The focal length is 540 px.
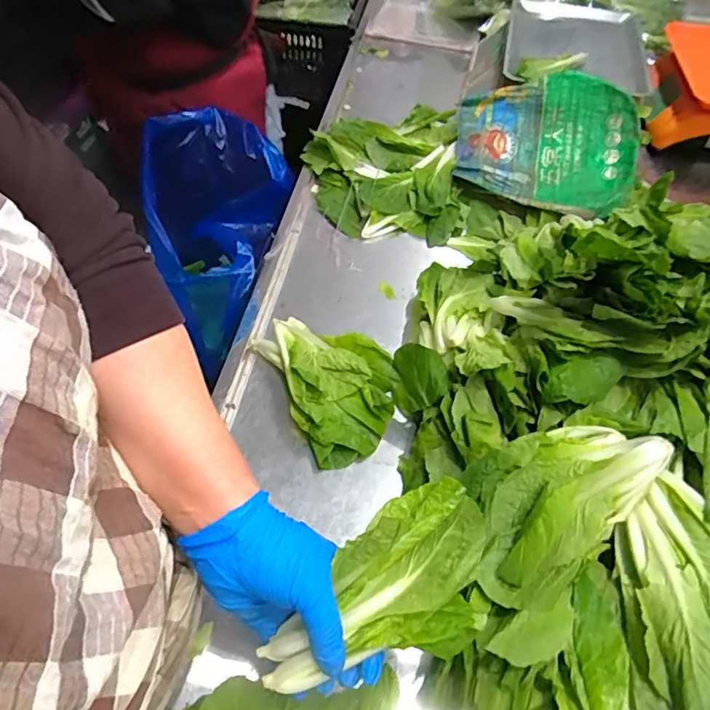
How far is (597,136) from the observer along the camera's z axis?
855 millimetres

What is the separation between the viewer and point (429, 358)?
1.854 ft

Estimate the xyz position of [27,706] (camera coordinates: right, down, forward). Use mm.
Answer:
(-110, 118, 182)

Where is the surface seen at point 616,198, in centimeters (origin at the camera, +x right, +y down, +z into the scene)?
(39.9, -23.8, 82.5)

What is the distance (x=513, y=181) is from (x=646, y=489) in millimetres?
553

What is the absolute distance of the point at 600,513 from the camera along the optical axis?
0.450 m

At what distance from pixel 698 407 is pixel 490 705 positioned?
316mm

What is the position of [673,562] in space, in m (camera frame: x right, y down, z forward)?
(0.245, 0.160, 0.416)

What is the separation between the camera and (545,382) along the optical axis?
51.1 cm

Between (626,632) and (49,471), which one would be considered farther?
(626,632)

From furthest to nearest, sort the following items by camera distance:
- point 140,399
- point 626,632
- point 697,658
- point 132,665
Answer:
point 626,632 → point 697,658 → point 140,399 → point 132,665

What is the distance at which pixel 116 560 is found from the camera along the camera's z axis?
0.938 feet

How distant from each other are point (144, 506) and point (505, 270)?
0.524 metres

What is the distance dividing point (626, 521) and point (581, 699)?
0.454ft

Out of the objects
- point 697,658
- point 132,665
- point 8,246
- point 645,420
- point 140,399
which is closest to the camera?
point 8,246

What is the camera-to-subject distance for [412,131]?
3.204 ft

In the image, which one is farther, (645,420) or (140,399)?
(645,420)

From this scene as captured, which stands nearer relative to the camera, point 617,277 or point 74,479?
point 74,479

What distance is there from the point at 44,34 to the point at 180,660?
0.747 meters

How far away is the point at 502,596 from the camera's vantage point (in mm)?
435

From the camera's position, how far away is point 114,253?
13.37 inches

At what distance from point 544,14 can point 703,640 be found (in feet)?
3.703

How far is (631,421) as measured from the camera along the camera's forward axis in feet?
1.637
